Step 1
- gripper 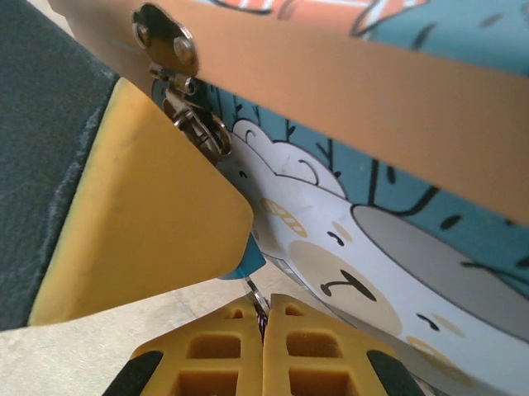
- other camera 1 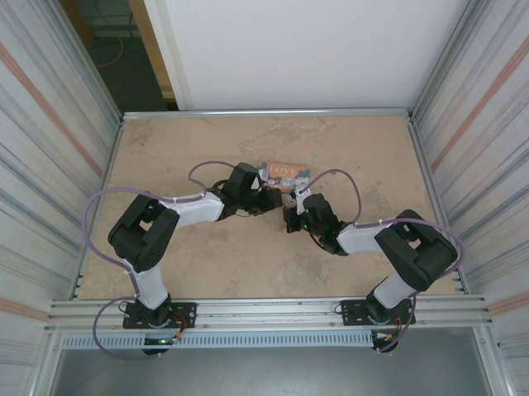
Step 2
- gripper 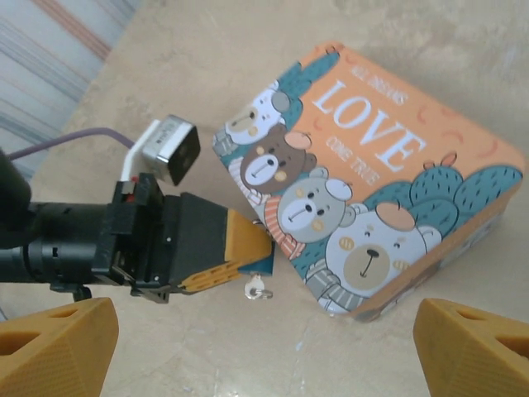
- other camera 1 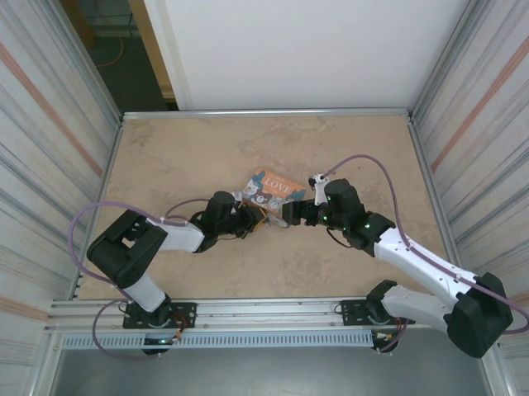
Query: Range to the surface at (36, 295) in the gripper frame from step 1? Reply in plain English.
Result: Seen from the camera, the surface at (36, 295) in the gripper frame from step 1 lies at a depth of 1.7 in.
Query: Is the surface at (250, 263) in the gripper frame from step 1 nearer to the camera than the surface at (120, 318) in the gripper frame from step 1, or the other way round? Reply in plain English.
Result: Comparing the surface at (120, 318) in the gripper frame from step 1 with the surface at (250, 263) in the gripper frame from step 1, the nearer to the camera is the surface at (250, 263) in the gripper frame from step 1.
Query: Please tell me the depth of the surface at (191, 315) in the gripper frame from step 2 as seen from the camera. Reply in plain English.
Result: The surface at (191, 315) in the gripper frame from step 2 appears at a camera distance of 12.1 in.
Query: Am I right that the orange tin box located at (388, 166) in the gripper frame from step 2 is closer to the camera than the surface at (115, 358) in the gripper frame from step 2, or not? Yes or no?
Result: Yes
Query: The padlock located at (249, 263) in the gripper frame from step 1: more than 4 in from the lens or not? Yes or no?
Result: No
